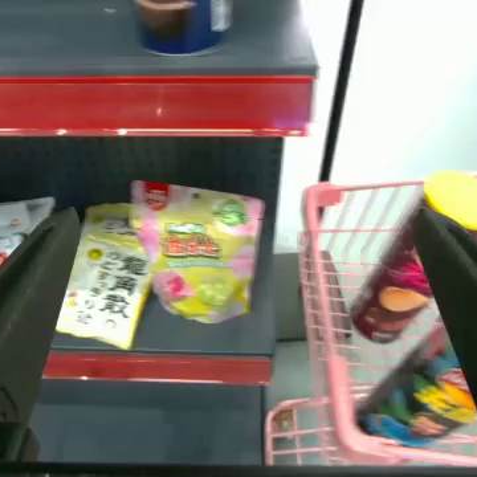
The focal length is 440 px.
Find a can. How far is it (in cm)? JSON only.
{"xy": [183, 24], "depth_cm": 29.0}
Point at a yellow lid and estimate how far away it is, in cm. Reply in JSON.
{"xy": [464, 198], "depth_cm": 37.3}
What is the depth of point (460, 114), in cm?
201.3
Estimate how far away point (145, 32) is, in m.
0.304
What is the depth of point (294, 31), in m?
0.327
